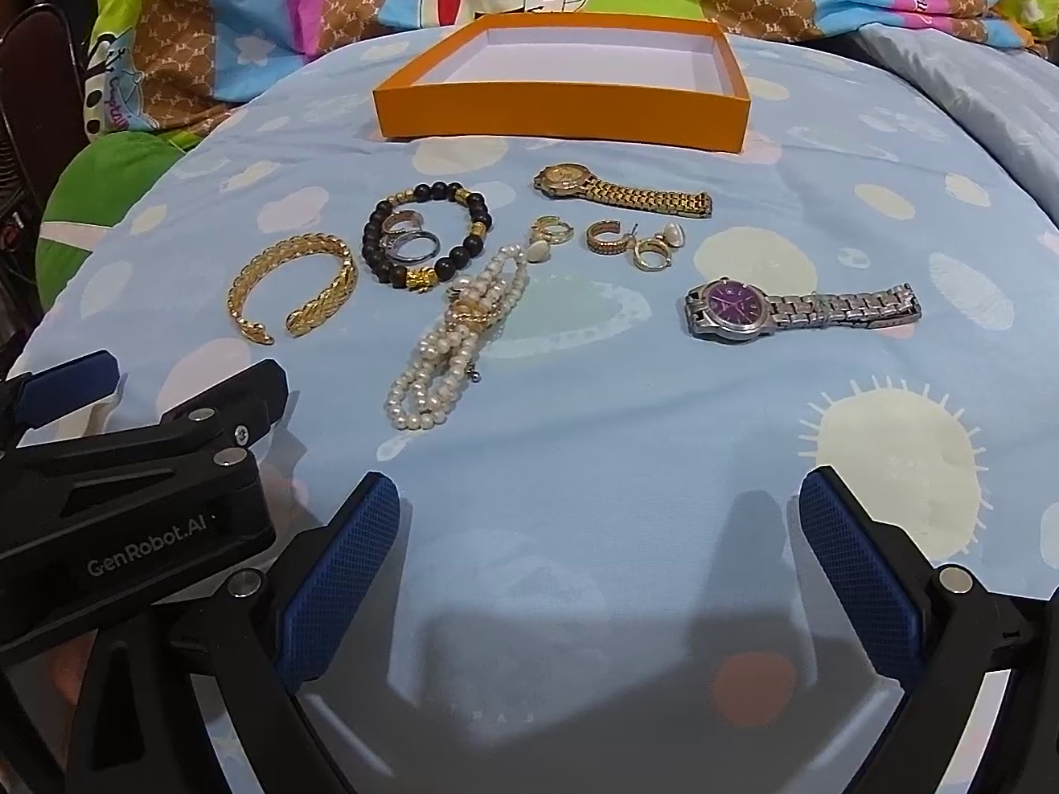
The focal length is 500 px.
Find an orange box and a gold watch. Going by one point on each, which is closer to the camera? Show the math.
Orange box: pixel (523, 62), depth ≈ 35.1 cm
Gold watch: pixel (559, 182), depth ≈ 21.4 cm
Depths: 21.4 < 35.1
Closer: gold watch
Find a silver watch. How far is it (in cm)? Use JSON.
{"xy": [724, 309], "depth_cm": 16.0}
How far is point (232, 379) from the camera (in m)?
0.109
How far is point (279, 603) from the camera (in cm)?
6.0
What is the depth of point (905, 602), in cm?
6.2
